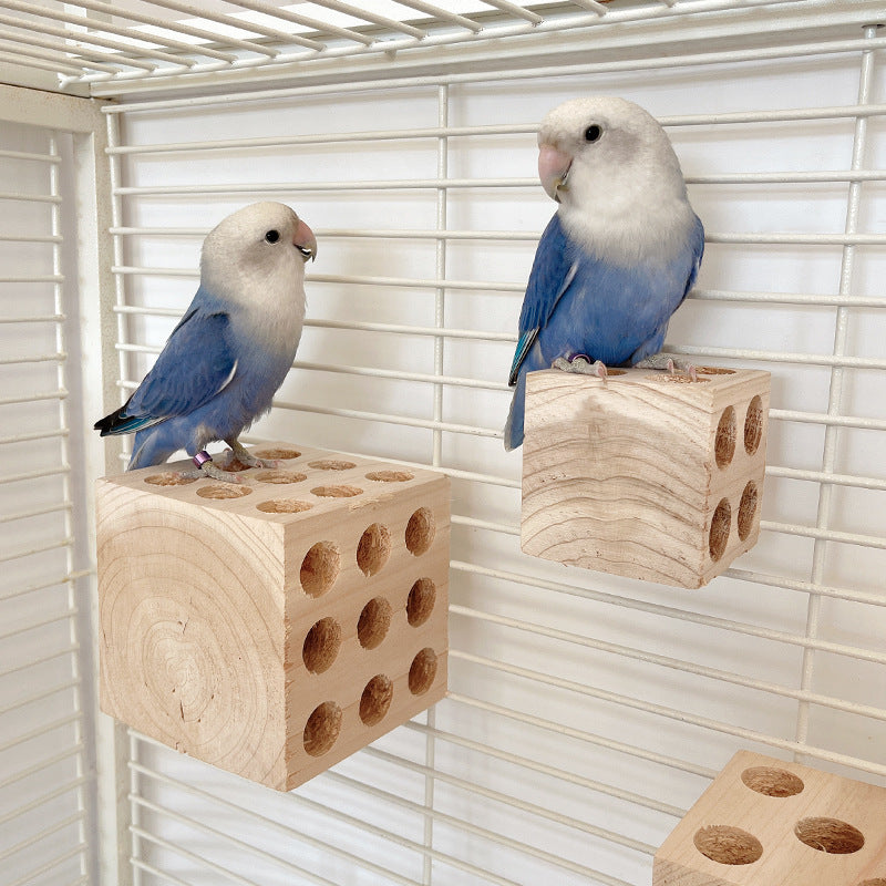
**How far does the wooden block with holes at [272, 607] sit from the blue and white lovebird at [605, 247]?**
Approximately 18.2 cm.

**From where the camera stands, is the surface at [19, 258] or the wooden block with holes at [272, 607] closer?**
The wooden block with holes at [272, 607].

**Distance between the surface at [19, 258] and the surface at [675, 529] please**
Approximately 40.3 cm.

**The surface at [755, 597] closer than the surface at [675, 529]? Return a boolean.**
False

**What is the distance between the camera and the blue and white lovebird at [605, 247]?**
Approximately 48.8 cm.

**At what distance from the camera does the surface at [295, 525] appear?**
Approximately 49.0 cm.

